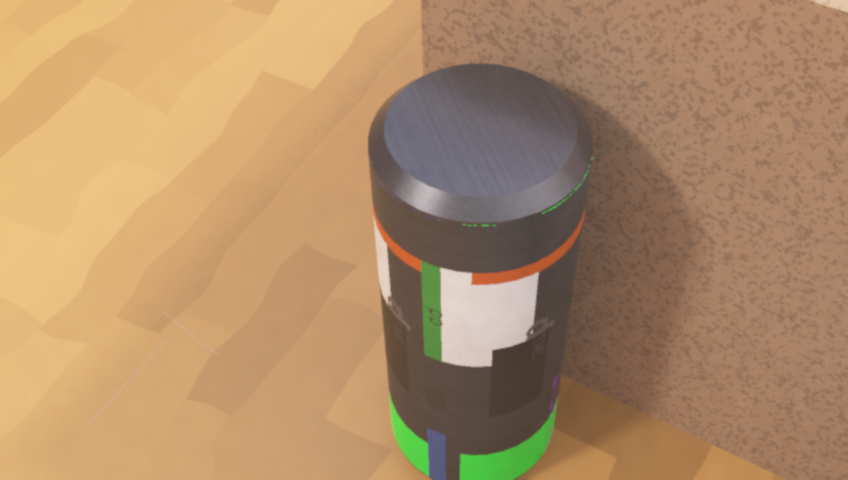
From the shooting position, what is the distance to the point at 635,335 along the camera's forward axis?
0.317 metres

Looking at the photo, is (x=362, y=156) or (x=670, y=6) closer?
(x=670, y=6)

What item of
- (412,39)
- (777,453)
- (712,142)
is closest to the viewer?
(712,142)

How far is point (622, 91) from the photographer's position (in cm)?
25.3

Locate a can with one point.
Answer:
(477, 262)

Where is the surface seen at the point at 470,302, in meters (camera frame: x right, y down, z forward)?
(0.011, 0.015, 0.248)

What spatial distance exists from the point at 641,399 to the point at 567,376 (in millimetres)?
27

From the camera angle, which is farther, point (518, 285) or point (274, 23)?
point (274, 23)

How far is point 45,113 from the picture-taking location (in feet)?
1.460

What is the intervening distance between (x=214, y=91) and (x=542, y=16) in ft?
0.773

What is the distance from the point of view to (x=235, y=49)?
1.543 ft

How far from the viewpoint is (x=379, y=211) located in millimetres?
246

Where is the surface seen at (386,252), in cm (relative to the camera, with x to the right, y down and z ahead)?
(-0.9, 0.3, 25.5)

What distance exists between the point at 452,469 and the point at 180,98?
22.1 cm

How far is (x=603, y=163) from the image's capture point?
0.273 meters

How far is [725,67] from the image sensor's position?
23.2 cm

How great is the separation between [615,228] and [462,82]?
0.068 meters

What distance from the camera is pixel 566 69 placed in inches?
10.14
